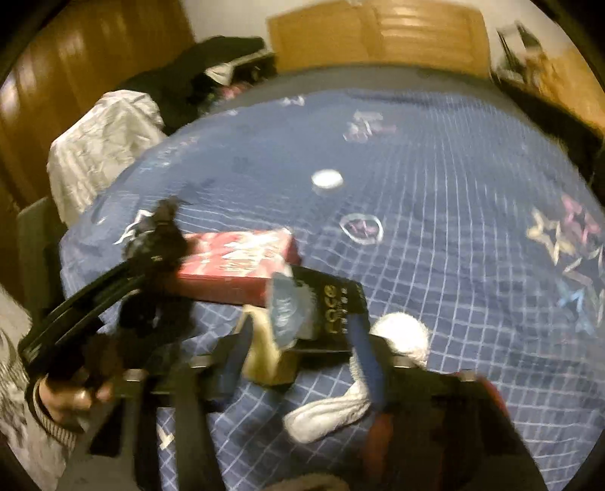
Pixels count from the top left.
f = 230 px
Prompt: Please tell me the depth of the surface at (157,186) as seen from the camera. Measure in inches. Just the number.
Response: 17.8

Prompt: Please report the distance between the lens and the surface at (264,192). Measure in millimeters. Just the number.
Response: 311

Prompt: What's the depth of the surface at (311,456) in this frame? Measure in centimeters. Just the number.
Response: 10.9

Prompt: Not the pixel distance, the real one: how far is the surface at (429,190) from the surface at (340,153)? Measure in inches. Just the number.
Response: 6.3

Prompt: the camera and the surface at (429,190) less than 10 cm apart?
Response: no

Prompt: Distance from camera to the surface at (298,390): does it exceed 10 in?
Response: no

